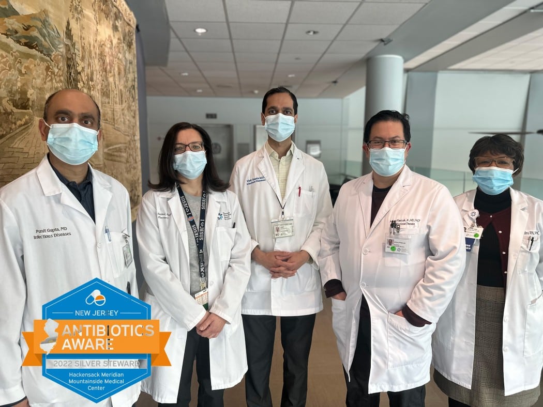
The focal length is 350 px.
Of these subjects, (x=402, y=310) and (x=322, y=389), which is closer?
(x=402, y=310)

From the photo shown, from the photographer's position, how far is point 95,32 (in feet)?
8.05

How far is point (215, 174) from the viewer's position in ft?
6.09

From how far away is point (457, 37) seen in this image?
5.45 m

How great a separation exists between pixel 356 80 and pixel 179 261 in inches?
289

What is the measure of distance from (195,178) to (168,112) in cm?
953

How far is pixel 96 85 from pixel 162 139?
7.97 m

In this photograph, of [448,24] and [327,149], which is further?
[327,149]

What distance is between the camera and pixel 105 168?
2586 millimetres

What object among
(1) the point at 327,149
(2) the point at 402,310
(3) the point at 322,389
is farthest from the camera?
(1) the point at 327,149

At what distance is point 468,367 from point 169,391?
1.44 m

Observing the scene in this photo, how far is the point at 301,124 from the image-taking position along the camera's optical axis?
33.7 ft

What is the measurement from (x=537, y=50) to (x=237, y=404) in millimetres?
7589

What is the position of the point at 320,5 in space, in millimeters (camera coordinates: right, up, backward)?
(548, 2200, -3844)

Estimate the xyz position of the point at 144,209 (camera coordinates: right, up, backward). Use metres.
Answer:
(-0.62, -0.03, -1.70)

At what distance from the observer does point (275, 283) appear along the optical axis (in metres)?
1.95

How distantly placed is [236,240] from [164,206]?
0.41m

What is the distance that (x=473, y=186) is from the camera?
15.4 feet

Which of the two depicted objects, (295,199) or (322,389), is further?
(322,389)

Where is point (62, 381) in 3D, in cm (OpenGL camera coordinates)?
(-57, -48, -94)

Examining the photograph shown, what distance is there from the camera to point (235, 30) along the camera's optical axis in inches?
183

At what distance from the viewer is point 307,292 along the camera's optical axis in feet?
6.57

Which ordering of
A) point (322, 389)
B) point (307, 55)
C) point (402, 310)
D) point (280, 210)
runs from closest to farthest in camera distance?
point (402, 310)
point (280, 210)
point (322, 389)
point (307, 55)
